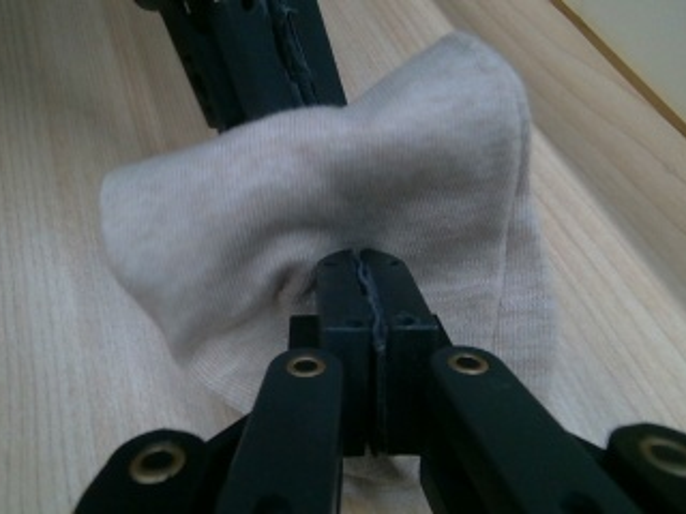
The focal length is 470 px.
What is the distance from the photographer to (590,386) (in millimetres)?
118

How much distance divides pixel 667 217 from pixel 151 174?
5.64 inches

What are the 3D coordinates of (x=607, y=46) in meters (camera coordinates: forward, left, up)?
(0.168, -0.093, 0.074)

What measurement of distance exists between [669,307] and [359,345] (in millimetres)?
105

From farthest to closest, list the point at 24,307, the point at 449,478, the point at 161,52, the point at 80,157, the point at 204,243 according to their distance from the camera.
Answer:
the point at 161,52 > the point at 80,157 > the point at 24,307 > the point at 204,243 > the point at 449,478

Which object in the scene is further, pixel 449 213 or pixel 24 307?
pixel 24 307

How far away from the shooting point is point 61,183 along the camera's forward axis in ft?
0.44

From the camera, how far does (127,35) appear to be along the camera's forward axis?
0.16 m

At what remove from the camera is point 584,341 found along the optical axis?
123mm

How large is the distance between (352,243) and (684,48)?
0.13m

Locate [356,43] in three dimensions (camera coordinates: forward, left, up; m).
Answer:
(0.168, -0.005, 0.077)

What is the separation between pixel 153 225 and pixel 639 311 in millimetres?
124

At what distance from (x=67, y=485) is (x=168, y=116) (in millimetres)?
108

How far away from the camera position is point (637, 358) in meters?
0.12

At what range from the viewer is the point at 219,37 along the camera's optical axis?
0.09m

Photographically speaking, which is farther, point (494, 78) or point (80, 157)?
point (80, 157)

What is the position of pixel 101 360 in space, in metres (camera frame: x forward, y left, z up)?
(0.112, 0.060, -0.026)

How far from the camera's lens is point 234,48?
86mm

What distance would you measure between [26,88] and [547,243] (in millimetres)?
173

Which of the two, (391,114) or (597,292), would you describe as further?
(597,292)

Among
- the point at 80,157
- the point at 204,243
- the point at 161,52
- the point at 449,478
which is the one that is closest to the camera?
the point at 449,478

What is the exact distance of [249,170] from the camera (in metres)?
0.08

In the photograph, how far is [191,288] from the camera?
86mm
